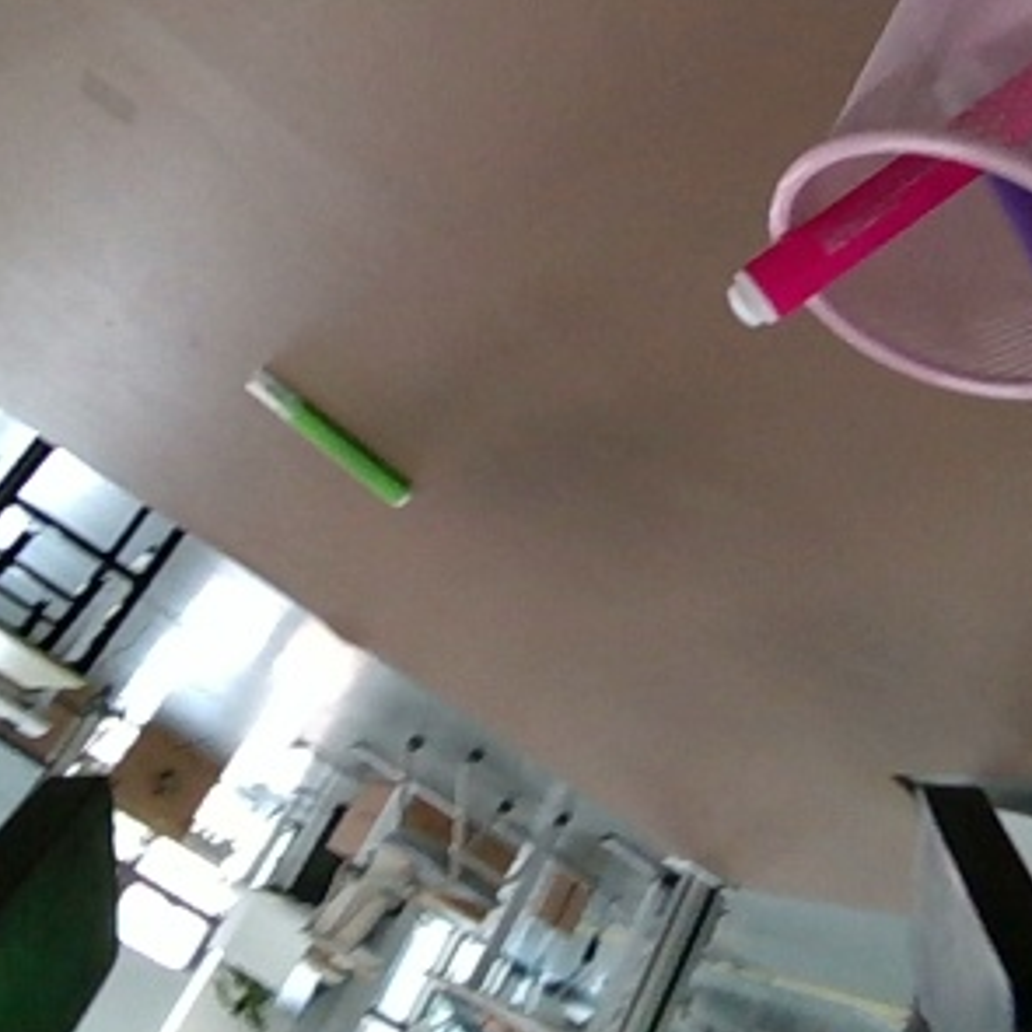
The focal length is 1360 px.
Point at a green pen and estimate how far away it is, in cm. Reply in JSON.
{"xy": [285, 404], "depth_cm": 86.2}
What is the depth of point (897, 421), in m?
0.56
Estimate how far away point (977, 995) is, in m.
0.12
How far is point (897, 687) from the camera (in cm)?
78.5
